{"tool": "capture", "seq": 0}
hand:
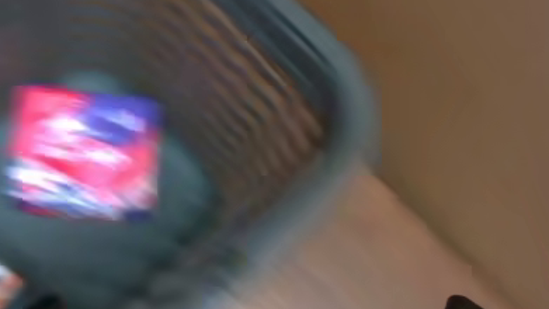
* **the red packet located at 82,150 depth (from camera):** 42.7 centimeters
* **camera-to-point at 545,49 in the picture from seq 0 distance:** 40.0 centimeters
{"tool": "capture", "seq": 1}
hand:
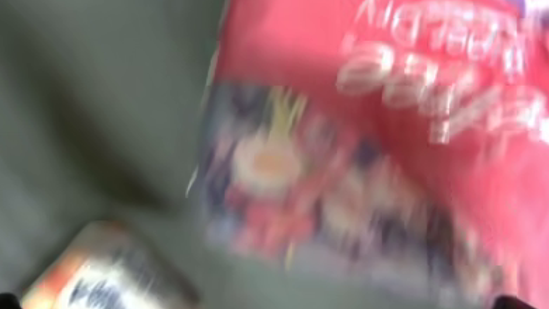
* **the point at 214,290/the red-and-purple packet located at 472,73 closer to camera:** the red-and-purple packet located at 472,73
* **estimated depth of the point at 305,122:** 9.9 centimeters
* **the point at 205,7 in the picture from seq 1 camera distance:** 14.9 centimeters
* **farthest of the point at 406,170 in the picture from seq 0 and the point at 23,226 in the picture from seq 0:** the point at 406,170 in the picture from seq 0
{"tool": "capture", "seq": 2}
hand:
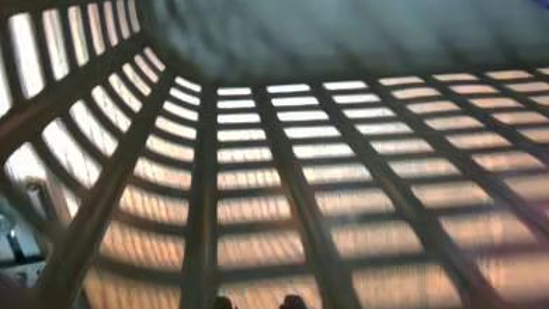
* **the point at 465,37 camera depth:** 32.4 centimeters
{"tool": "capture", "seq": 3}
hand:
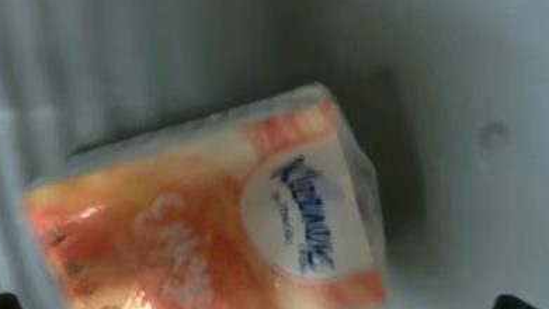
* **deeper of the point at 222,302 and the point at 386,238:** the point at 386,238
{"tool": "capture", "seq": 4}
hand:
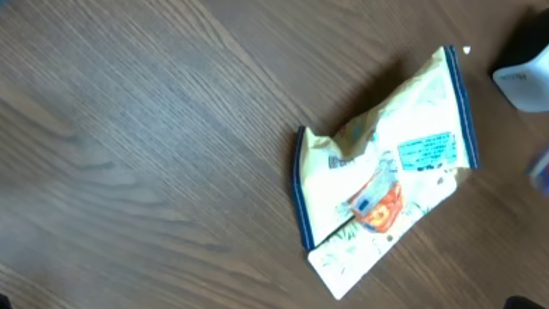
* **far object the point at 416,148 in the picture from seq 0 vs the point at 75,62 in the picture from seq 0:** the point at 416,148 in the picture from seq 0
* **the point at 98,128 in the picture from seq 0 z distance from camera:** 43.8 centimeters
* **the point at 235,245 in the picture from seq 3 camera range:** 10.1 centimeters
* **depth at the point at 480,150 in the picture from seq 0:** 50.8 centimeters
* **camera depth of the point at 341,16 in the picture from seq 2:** 31.3 centimeters
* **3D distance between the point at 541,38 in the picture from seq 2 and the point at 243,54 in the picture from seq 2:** 21.0 centimeters
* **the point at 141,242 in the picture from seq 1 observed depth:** 16.6 centimeters
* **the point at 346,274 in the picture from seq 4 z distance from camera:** 51.2 centimeters
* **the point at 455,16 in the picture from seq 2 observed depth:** 31.9 centimeters
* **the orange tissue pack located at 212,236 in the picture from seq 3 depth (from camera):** 10.1 centimeters
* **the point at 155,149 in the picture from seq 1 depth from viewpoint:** 15.9 centimeters
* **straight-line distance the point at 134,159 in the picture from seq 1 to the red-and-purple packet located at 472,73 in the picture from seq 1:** 11.3 centimeters
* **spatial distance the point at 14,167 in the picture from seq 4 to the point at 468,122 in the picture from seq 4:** 44.3 centimeters
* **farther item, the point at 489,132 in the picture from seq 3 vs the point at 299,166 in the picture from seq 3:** the point at 489,132 in the picture from seq 3
